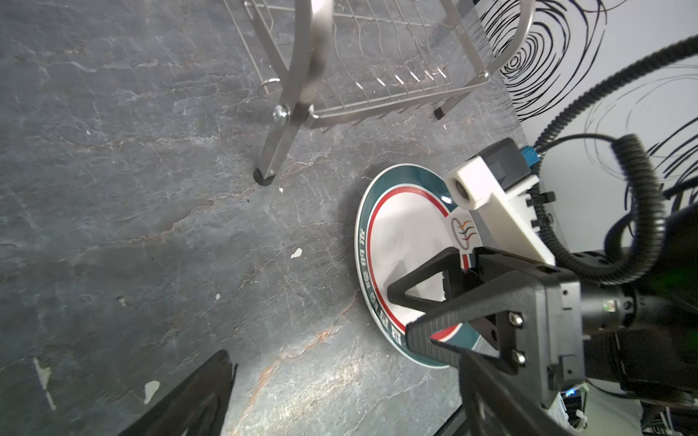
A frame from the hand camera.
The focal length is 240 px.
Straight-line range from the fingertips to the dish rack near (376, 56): 36.6 centimetres.
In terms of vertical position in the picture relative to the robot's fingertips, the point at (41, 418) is further down.
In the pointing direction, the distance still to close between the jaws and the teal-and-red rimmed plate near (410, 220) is 19.8 centimetres.
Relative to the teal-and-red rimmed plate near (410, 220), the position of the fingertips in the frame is lower.
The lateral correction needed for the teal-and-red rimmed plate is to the right.
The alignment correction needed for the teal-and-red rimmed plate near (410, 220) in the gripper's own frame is 7.9 centimetres right and 4.2 centimetres down.
